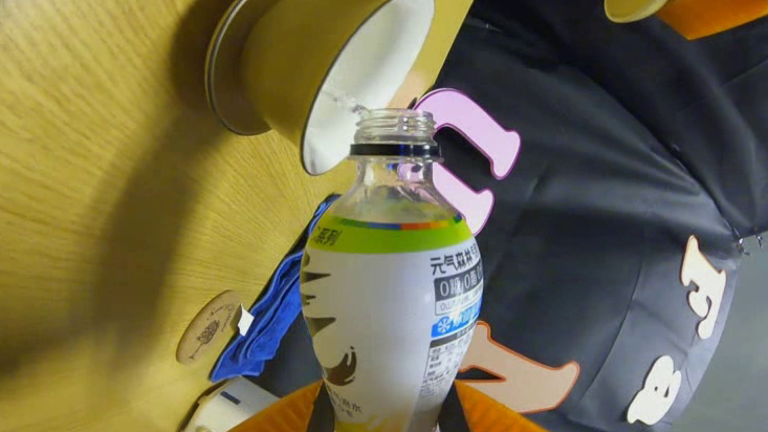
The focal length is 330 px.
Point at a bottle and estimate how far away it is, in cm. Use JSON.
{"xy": [390, 271], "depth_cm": 8.6}
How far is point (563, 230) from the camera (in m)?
0.692
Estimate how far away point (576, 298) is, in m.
0.649
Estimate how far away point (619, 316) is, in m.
0.643
